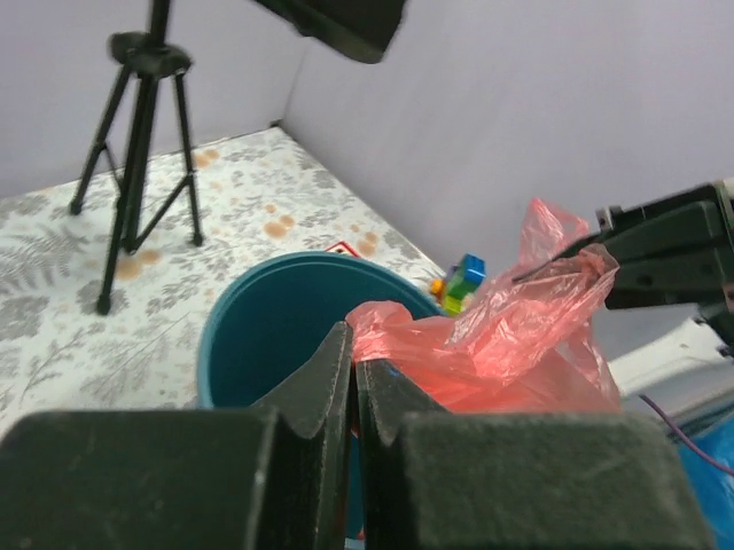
Query: What's the depth to the point at (432, 261)? In cm, please. Number only.
Result: 99.5
Query: Find the depth of the point at (656, 101). In cm, please. Number only.
Result: 66.7
Query: the point at (328, 218) or the point at (103, 317) nearer to camera
Result: point at (103, 317)
Query: Judging from the image, how far is the point at (307, 180) from the point at (656, 101)? In cm, please. Number only.
Result: 62.2
Query: distance camera the point at (624, 50)
In cm, please. Number only.
Result: 66.1
Query: What is the depth value of the point at (307, 180)? In cm, please. Number only.
Result: 94.4
Query: I'm wondering how far the point at (356, 149) is from the point at (328, 218). In cm, please. Number only.
Result: 19.4
Query: Please tell me the depth of the point at (356, 149) as seen from the camera. In cm, please. Number only.
Result: 98.4
